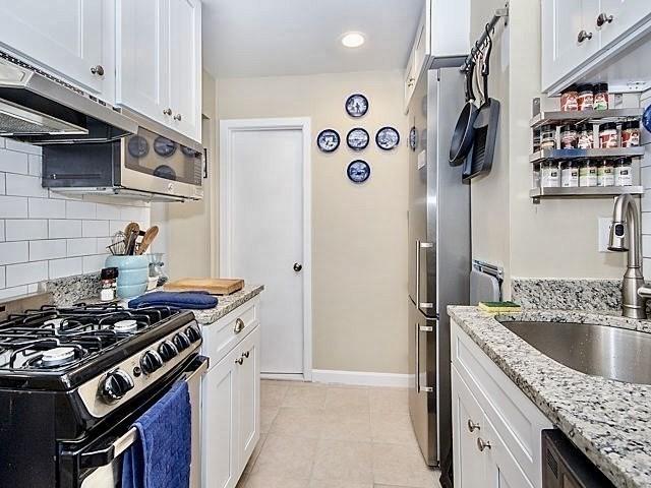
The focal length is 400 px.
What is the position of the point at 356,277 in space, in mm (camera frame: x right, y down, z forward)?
(254, 271, 3291)

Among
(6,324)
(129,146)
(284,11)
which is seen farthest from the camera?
(284,11)

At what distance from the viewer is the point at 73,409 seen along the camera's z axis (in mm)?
829

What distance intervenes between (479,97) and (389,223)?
4.84 ft

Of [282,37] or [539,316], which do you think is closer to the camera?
[539,316]

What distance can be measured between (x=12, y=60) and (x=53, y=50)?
0.65ft

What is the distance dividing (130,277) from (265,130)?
6.34 ft

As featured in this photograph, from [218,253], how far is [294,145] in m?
1.13

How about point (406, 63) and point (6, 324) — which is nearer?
point (6, 324)

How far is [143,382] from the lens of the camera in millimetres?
1077

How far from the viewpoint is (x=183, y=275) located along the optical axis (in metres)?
2.98

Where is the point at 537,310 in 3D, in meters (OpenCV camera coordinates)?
(0.75, 0.24, 1.42)

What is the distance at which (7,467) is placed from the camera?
0.84 metres

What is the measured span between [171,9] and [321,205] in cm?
175

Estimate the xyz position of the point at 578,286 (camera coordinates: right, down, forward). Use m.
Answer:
(0.93, 0.16, 1.48)

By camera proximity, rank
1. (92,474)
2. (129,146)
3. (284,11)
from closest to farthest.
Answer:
(92,474) → (129,146) → (284,11)

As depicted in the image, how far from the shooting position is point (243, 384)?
1.95 metres

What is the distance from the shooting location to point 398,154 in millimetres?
3213

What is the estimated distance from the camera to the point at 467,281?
2.05 meters

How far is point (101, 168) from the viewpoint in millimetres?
1549

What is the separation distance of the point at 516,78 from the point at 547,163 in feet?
1.18

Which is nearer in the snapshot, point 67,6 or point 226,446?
point 67,6

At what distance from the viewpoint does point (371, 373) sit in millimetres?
3281
